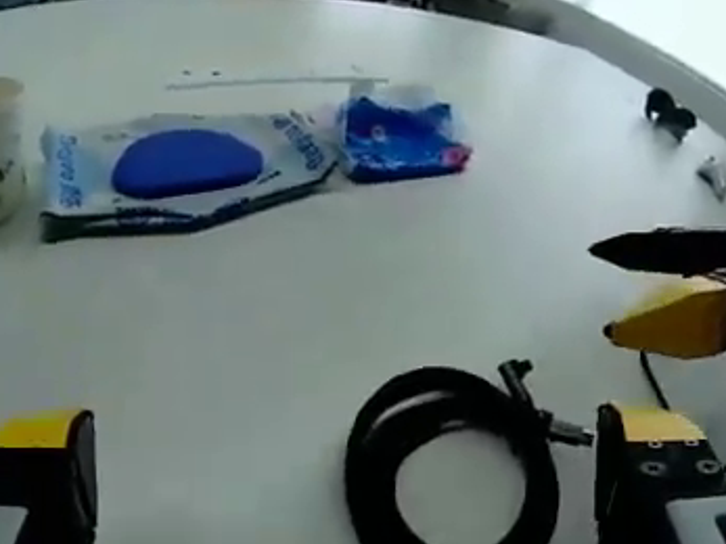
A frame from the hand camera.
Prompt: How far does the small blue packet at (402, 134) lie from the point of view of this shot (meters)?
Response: approximately 0.391 m

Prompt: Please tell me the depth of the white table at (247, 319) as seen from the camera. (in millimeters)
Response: approximately 225 mm

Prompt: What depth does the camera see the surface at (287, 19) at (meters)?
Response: approximately 0.713 m

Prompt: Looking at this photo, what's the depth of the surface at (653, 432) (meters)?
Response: approximately 0.090 m

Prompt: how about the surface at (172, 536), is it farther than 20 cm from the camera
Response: no

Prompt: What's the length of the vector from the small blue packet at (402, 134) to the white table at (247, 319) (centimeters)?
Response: approximately 24.4 cm

